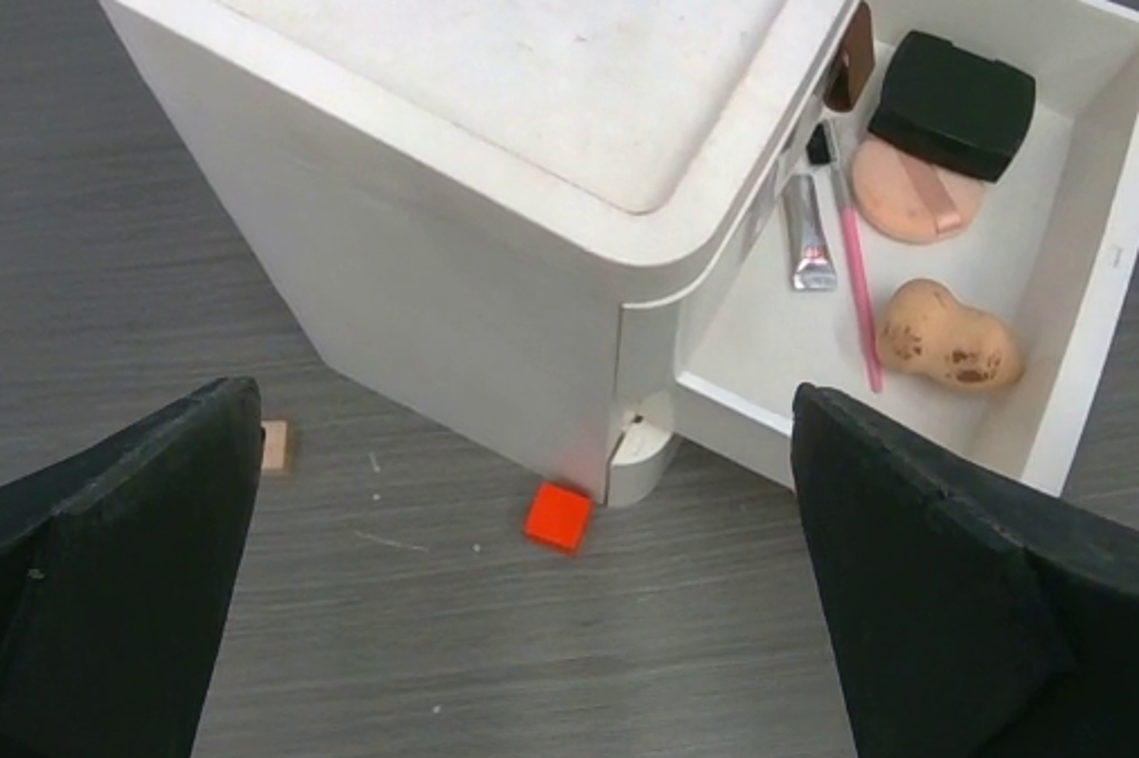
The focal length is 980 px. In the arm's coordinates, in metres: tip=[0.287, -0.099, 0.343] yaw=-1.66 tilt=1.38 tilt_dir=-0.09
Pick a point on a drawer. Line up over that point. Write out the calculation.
Drawer: pixel (1041, 262)
Going straight down, the gripper lands at: (548, 683)
Gap right in the image ≈ 0.217 m
Gap up in the image ≈ 0.156 m
Image right, in the arm's axes = (cos(yaw), sin(yaw)) = (cos(-1.66), sin(-1.66)) = (-0.089, -0.996)
Image up, in the arm's axes = (-sin(yaw), cos(yaw)) = (0.996, -0.089)
Move = gap right * image right + gap up * image up = 0.217 * (-0.089, -0.996) + 0.156 * (0.996, -0.089) = (0.136, -0.230) m
New position = tip + move = (0.287, -0.099) + (0.136, -0.230) = (0.423, -0.329) m
Distance to move = sqrt(0.136^2 + (-0.230)^2) = 0.267 m
Lined up before the move (within 0.02 m)? 0.267 >= 0.02, so no
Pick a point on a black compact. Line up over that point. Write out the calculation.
Black compact: pixel (955, 113)
Going straight down, the gripper lands at: (548, 683)
Gap right in the image ≈ 0.183 m
Gap up in the image ≈ 0.218 m
Image right, in the arm's axes = (cos(yaw), sin(yaw)) = (cos(-1.66), sin(-1.66)) = (-0.089, -0.996)
Image up, in the arm's axes = (-sin(yaw), cos(yaw)) = (0.996, -0.089)
Move = gap right * image right + gap up * image up = 0.183 * (-0.089, -0.996) + 0.218 * (0.996, -0.089) = (0.201, -0.202) m
New position = tip + move = (0.287, -0.099) + (0.201, -0.202) = (0.488, -0.301) m
Distance to move = sqrt(0.201^2 + (-0.202)^2) = 0.285 m
Lined up before the move (within 0.02 m)? 0.285 >= 0.02, so no
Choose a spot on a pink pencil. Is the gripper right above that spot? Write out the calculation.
Pink pencil: pixel (840, 176)
Going straight down, the gripper lands at: (548, 683)
Gap right in the image ≈ 0.136 m
Gap up in the image ≈ 0.203 m
Image right, in the arm's axes = (cos(yaw), sin(yaw)) = (cos(-1.66), sin(-1.66)) = (-0.089, -0.996)
Image up, in the arm's axes = (-sin(yaw), cos(yaw)) = (0.996, -0.089)
Move = gap right * image right + gap up * image up = 0.136 * (-0.089, -0.996) + 0.203 * (0.996, -0.089) = (0.190, -0.154) m
New position = tip + move = (0.287, -0.099) + (0.190, -0.154) = (0.477, -0.253) m
Distance to move = sqrt(0.190^2 + (-0.154)^2) = 0.245 m
Lined up (within 0.02 m)? 0.245 >= 0.02, so no
